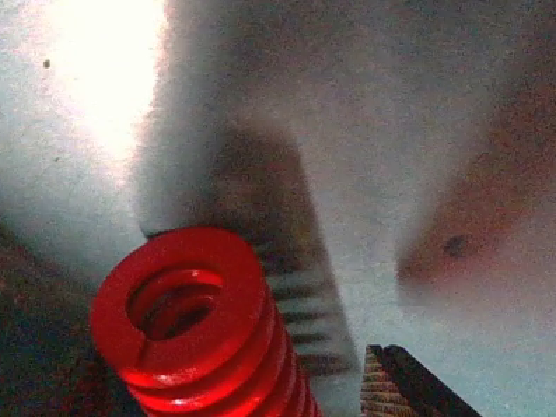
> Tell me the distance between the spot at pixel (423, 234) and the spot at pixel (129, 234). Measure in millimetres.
53 millimeters
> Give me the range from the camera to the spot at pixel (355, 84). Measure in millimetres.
79 millimeters
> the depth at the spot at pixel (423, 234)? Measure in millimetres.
96 millimeters
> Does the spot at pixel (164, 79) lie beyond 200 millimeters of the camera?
no
